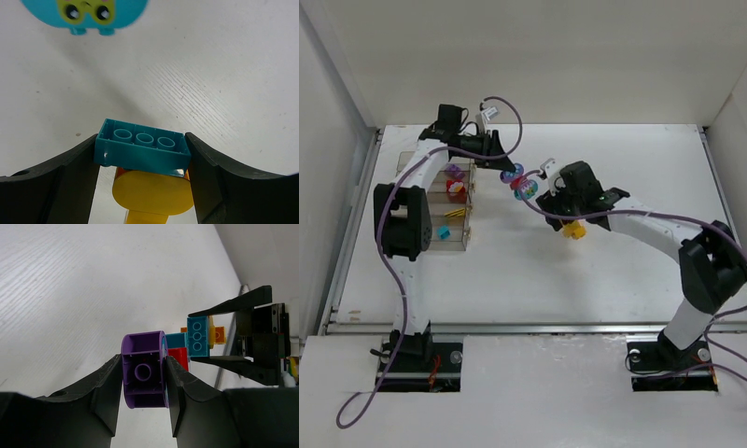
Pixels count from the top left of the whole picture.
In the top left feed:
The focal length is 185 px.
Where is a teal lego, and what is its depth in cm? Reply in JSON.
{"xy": [142, 151], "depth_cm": 11.7}
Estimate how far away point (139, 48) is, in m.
0.22
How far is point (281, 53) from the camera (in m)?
0.23
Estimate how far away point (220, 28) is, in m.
0.23
